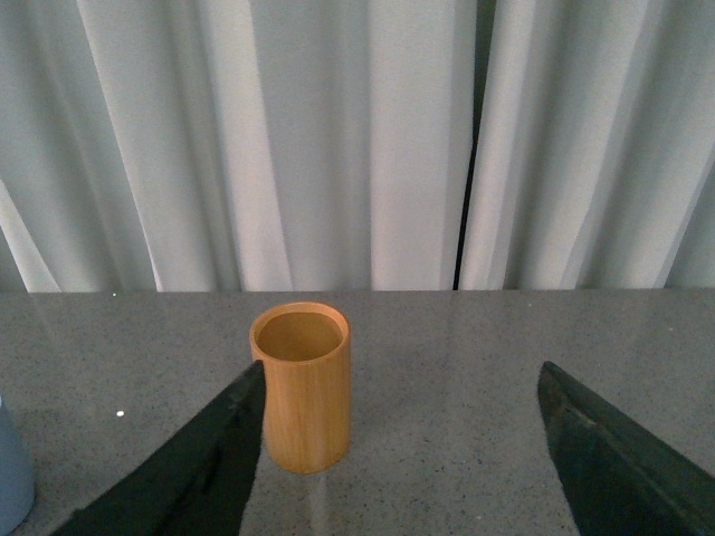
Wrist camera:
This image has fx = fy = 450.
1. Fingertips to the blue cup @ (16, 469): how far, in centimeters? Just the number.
40.1
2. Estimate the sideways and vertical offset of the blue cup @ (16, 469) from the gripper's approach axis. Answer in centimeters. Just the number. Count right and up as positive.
(-28.2, -24.2)
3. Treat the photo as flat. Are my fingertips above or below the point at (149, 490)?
above
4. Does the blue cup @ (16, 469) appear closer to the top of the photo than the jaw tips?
no
